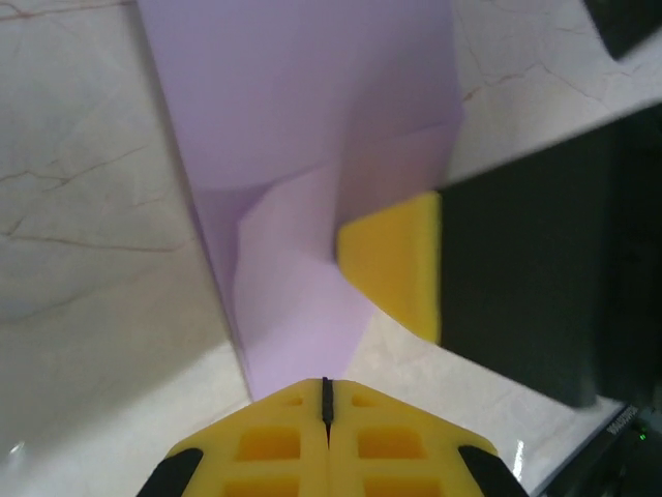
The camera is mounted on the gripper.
### Checking: how far is the spot at pixel (444, 192) from the spot at pixel (625, 83) (inches)? Reply in plain English.
Somewhere around 7.6 inches.

### Compute the depth of the spot at pixel (16, 58) in camera coordinates. (in inches) Reply in plain English.
It's about 2.8 inches away.

### How far is the spot at pixel (625, 83) beyond the spot at pixel (129, 364) as seen from the camera (inches)? Reply in plain English.
Something like 4.4 inches.

